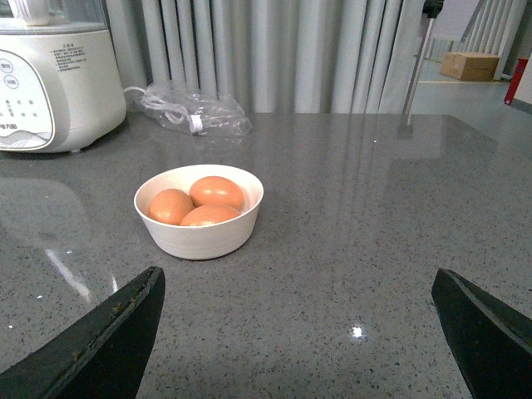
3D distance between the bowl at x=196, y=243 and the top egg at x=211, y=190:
7.2cm
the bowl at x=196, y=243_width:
10.3cm
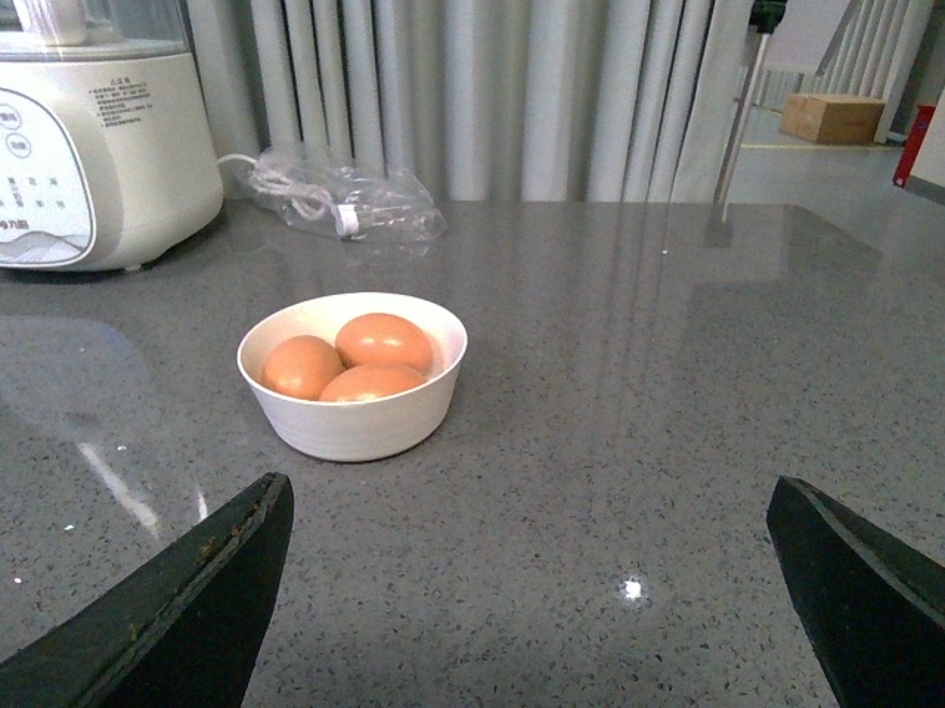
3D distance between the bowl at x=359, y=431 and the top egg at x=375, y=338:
7.2cm
